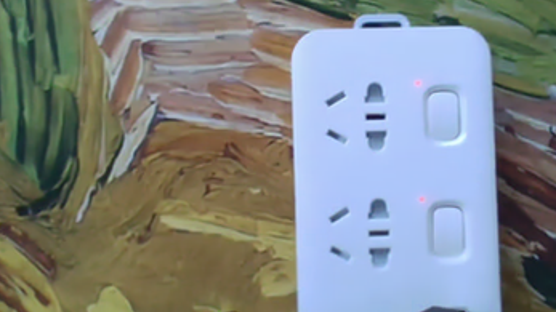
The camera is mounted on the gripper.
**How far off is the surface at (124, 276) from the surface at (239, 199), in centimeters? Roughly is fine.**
Close to 5 centimeters.

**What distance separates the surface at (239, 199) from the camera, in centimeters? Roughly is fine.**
Roughly 29 centimeters from the viewpoint.

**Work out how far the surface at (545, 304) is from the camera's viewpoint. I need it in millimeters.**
It's 284 millimeters away.

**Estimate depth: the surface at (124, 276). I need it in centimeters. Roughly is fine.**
That's 29 centimeters.

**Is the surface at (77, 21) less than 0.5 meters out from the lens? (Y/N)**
Y

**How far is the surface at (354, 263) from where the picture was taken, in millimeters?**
Its depth is about 259 millimeters.

